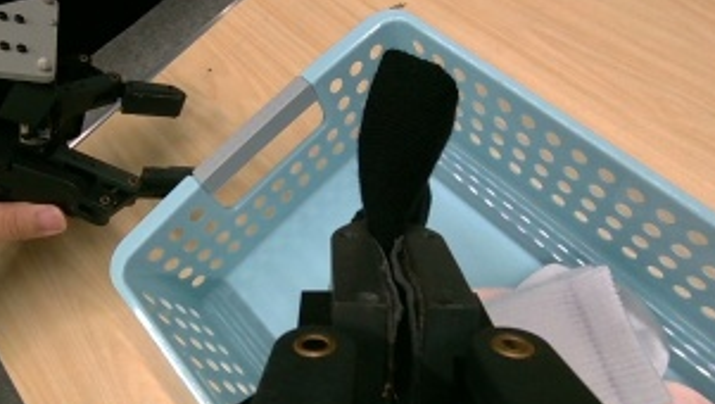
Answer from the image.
**Is the spot at <521, 362> more than 1 in from where the picture was taken? Reply YES or NO.**
YES

**Give an estimate of the distance between the spot at <388, 219> and the spot at <20, 120>. I need it in inches. No need to be exact.**
About 10 in

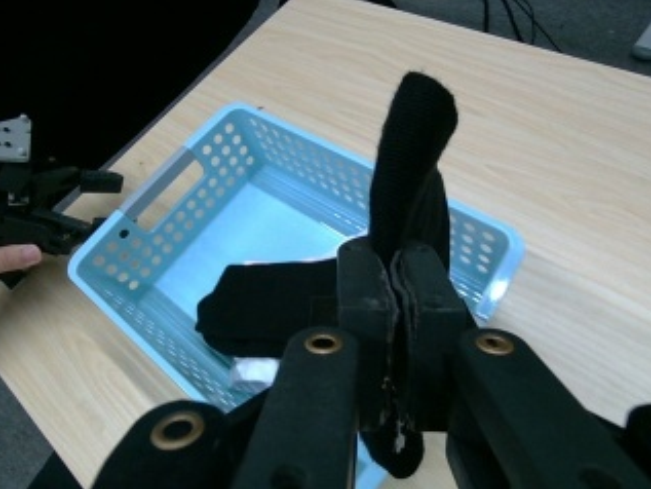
**Is the spot at <623, 350> more than 8 in from where the picture was taken? Reply YES or NO.**
YES

**Give an estimate of the distance between the spot at <261, 362> and the spot at <23, 453>. I need it in inches. No need to be exact.**
About 41 in

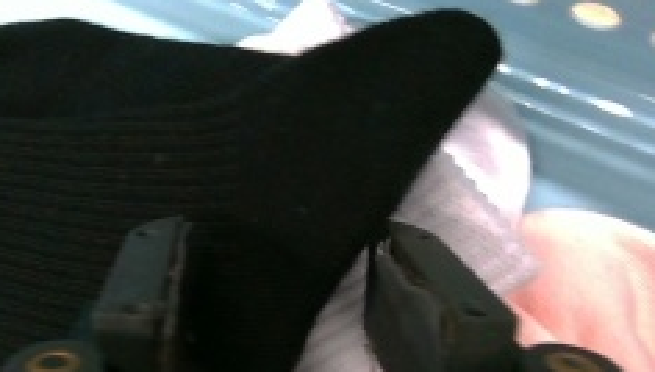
**Is the spot at <15, 26> more than 10 in from where the picture was taken? Reply YES or NO.**
NO

**Give an estimate of the distance between the spot at <514, 320> and the spot at <15, 26>. I need it in inches. No need to be exact.**
About 6 in

